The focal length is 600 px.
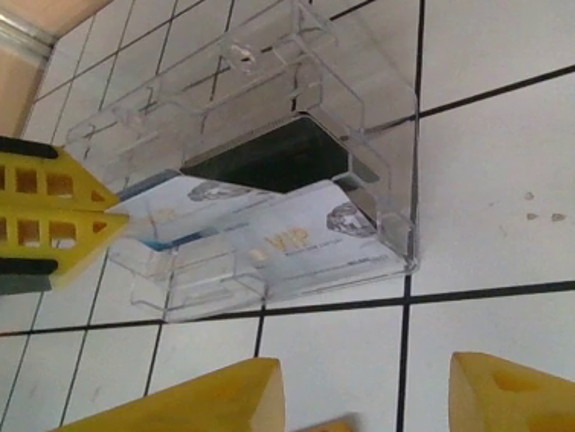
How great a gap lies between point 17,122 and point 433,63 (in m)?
0.722

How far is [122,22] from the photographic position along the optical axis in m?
0.683

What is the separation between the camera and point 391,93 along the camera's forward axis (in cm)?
33.5

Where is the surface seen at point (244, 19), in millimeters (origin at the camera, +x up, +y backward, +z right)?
(161, -486, -35)

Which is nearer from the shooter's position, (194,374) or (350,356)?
(350,356)

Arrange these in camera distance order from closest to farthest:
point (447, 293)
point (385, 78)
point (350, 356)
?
point (447, 293)
point (350, 356)
point (385, 78)

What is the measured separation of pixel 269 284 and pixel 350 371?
3.00 inches

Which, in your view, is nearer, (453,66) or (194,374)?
(453,66)

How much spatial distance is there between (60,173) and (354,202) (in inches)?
4.88

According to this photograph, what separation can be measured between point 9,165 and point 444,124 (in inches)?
7.76

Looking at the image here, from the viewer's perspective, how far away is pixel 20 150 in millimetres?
235

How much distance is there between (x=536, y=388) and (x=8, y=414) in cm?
54.4

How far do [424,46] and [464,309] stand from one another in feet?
0.503

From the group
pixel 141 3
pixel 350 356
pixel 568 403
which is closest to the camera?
pixel 568 403

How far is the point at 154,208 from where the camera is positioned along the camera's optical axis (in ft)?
0.815

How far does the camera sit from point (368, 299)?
300 millimetres

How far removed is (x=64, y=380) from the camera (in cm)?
48.6

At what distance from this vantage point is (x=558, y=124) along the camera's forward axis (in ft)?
0.834

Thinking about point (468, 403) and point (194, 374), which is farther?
point (194, 374)

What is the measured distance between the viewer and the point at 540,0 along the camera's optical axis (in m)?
0.282

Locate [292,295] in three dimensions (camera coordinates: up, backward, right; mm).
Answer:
(-43, -340, 3)

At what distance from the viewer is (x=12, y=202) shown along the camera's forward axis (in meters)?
0.227

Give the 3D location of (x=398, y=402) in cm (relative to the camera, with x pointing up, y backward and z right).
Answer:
(-8.2, -26.9, 5.0)
